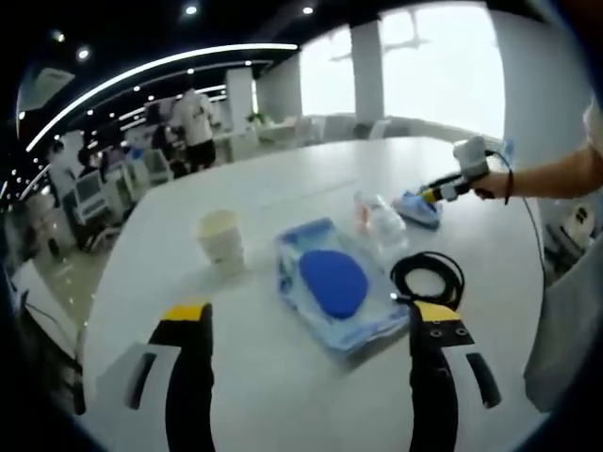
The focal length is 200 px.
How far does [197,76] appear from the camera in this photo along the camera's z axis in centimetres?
376.2

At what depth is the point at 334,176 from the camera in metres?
0.618

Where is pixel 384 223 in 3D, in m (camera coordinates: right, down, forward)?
(0.119, 0.005, 0.301)

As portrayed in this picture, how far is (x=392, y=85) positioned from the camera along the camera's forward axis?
213.0 centimetres

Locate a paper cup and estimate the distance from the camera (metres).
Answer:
(220, 236), 0.235 metres

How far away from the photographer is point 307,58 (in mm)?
3278

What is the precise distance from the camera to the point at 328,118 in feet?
7.191

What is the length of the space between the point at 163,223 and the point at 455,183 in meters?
0.692

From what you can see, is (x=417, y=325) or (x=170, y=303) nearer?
(x=417, y=325)

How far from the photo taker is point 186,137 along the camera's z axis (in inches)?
78.58

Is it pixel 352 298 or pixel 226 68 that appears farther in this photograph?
pixel 226 68

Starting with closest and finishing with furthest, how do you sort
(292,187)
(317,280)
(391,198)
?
1. (317,280)
2. (391,198)
3. (292,187)

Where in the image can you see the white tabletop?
(283, 395)

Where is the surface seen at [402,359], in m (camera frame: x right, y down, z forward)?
(0.095, 0.141, 0.151)

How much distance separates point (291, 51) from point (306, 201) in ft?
16.609

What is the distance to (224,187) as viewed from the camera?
24.05 inches

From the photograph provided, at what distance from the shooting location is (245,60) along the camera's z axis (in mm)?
3684

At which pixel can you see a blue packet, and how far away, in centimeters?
(417, 209), 36.2 centimeters

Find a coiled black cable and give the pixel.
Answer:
(429, 276)

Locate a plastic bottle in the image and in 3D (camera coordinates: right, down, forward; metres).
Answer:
(382, 218), at (0.116, -0.003, 0.306)

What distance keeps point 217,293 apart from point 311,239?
0.161m

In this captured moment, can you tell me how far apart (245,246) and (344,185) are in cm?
32.9
